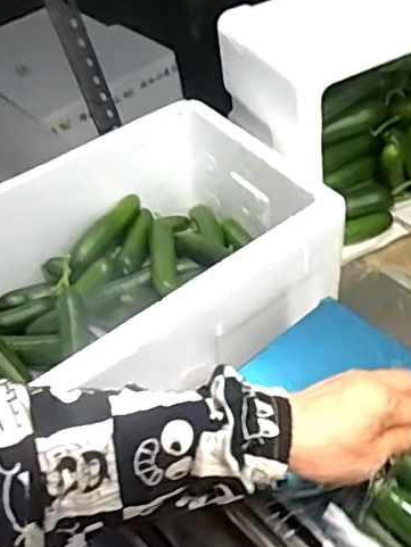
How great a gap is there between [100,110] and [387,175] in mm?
386

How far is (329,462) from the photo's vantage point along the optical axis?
1.307 feet

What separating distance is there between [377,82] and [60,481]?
648 millimetres

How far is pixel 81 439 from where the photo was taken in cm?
37.5

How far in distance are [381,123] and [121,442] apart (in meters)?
0.613

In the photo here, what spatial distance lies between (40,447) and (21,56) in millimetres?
1716

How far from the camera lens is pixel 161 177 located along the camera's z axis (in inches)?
33.00

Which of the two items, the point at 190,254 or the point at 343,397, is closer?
the point at 343,397

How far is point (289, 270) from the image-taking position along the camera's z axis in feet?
2.176

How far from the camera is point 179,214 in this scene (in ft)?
2.977

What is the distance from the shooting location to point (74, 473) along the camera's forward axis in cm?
37.5

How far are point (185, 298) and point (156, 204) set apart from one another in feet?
1.008

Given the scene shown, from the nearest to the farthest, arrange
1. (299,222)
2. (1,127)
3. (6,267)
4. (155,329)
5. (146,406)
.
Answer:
(146,406) < (155,329) < (299,222) < (6,267) < (1,127)

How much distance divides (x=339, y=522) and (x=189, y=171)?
21.02 inches

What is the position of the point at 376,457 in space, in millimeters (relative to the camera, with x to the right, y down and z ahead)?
(112, 122, 411)

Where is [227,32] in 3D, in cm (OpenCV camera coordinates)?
(2.7, -29.4, 78.2)

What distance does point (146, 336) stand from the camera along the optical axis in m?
0.569

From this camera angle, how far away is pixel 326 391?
429 millimetres

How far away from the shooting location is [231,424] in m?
0.380

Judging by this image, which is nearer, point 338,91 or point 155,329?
point 155,329

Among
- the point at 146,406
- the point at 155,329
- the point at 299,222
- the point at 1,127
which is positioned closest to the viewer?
the point at 146,406

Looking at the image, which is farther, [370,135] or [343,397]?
[370,135]

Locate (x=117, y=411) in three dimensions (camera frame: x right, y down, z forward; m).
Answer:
(-0.053, 0.084, 0.388)
